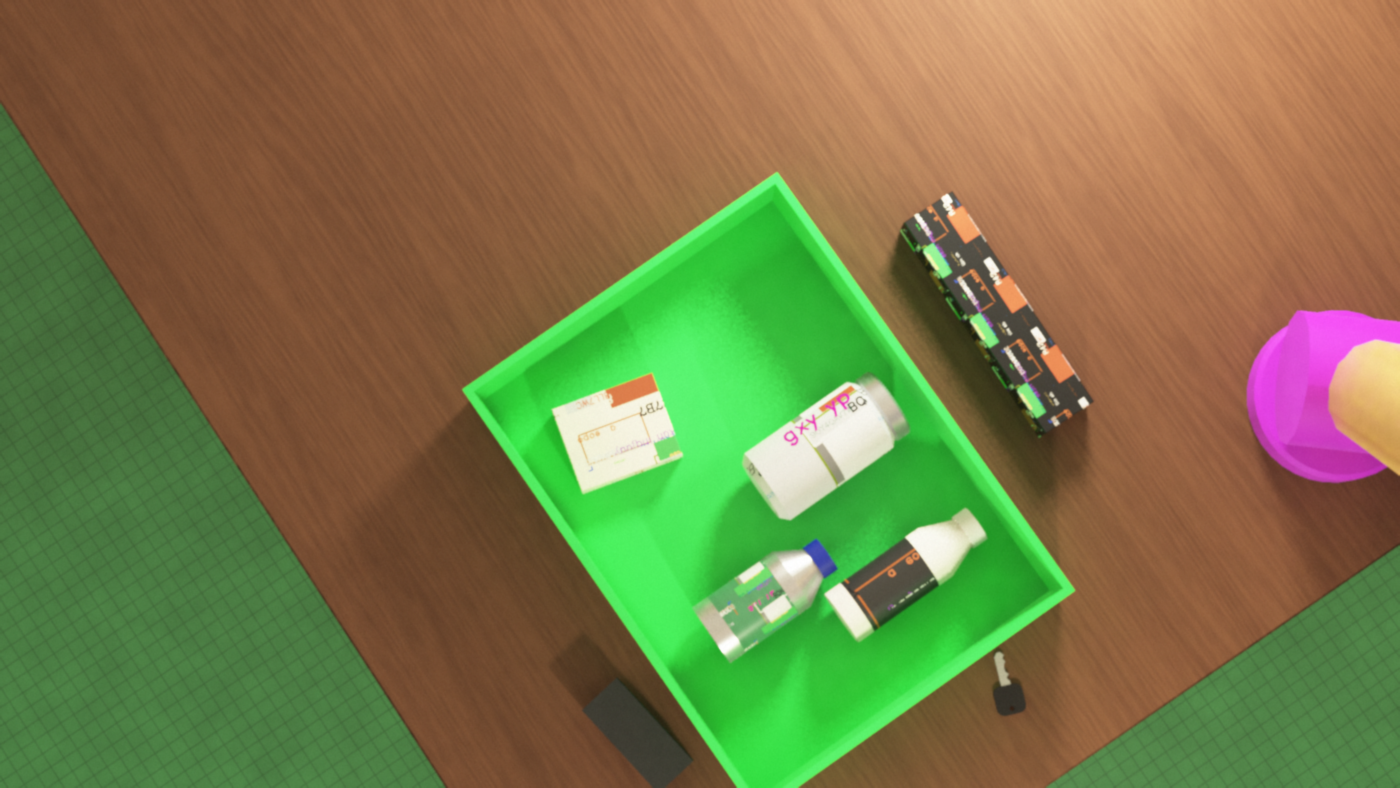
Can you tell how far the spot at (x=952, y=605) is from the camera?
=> roughly 6.3 ft
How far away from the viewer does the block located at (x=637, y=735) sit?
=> roughly 6.2 ft
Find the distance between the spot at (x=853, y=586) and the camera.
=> roughly 6.1 ft
